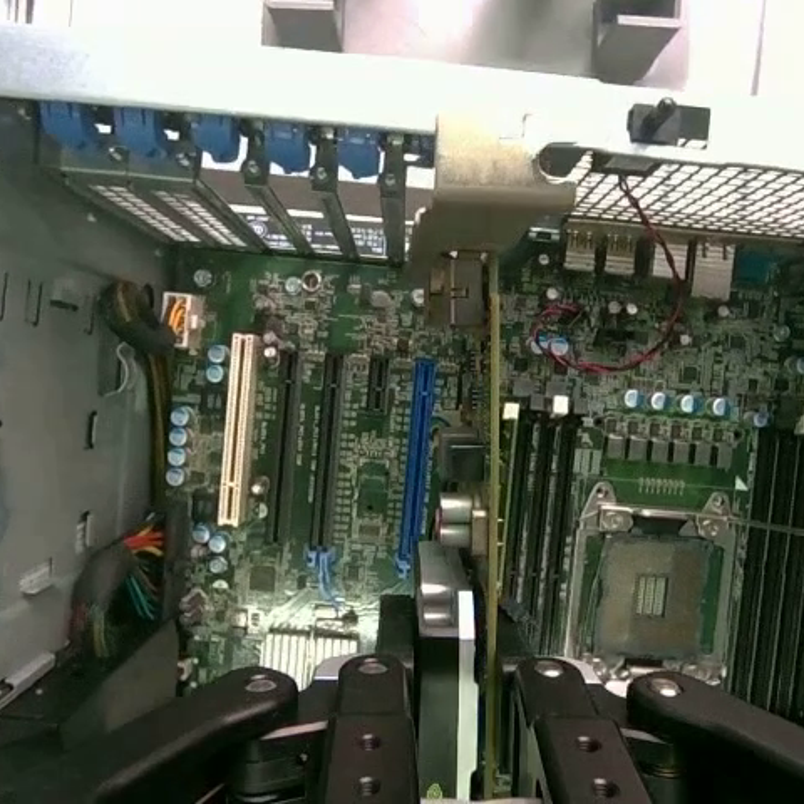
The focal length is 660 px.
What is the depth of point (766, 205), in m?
0.229
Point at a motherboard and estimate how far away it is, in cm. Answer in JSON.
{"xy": [330, 411], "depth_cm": 30.4}
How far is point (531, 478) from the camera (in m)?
0.307
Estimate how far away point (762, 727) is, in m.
0.089
